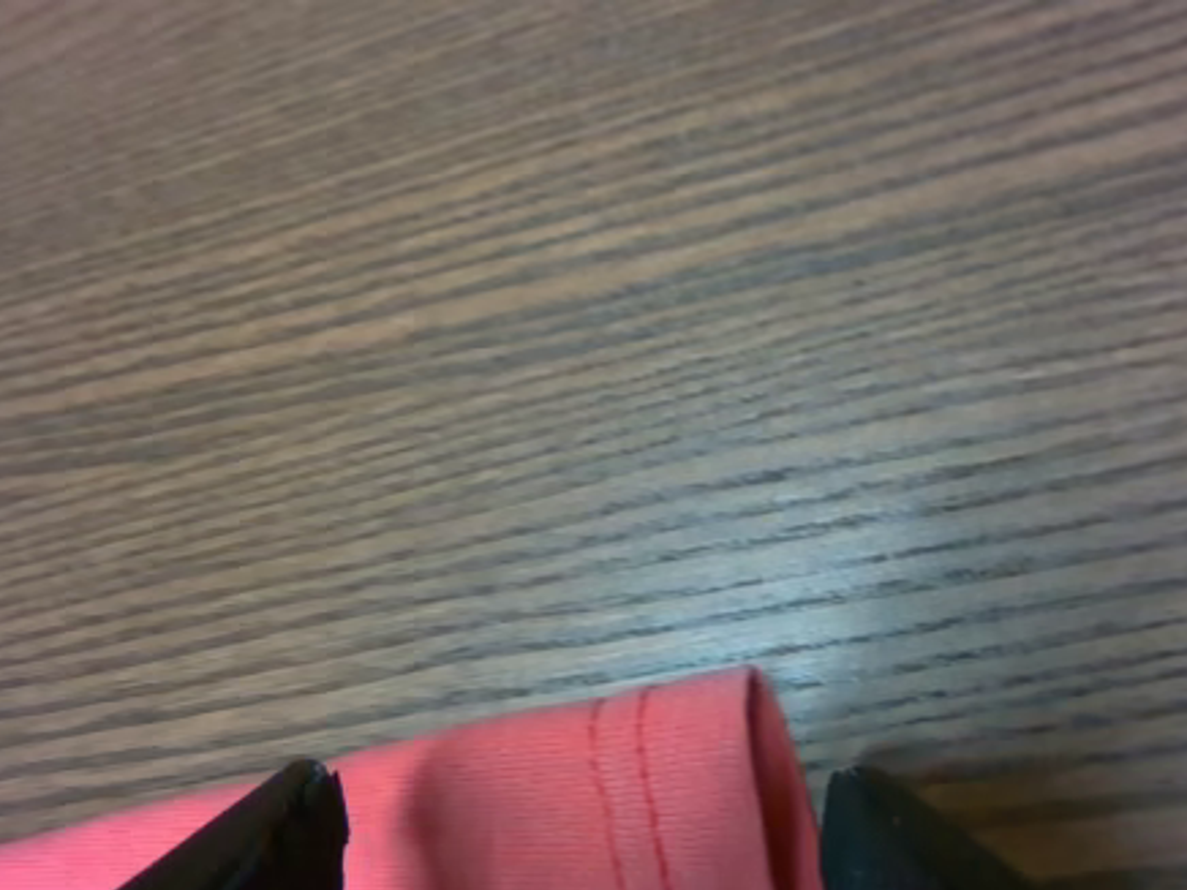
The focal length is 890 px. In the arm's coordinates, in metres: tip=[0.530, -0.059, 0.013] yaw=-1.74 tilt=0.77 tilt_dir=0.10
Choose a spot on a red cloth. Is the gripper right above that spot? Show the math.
Red cloth: pixel (583, 834)
Spot straight below the gripper: (621, 803)
Error right in the picture ≈ -0.005 m
Error up in the picture ≈ -0.004 m
Picture right, in the arm's axes = (cos(yaw), sin(yaw)) = (cos(-1.74), sin(-1.74)) = (-0.168, -0.986)
Picture up, in the arm's axes = (-sin(yaw), cos(yaw)) = (0.986, -0.168)
Move = error right × picture right + error up × picture up = -0.005 × (-0.168, -0.986) + (-0.004) × (0.986, -0.168) = (-0.003, 0.006) m
New position = tip + move = (0.530, -0.059) + (-0.003, 0.006) = (0.527, -0.053) m
Distance to move = √((-0.003)² + 0.006²) = 0.007 m
Lined up (within 0.02 m)? 0.007 < 0.02, so yes
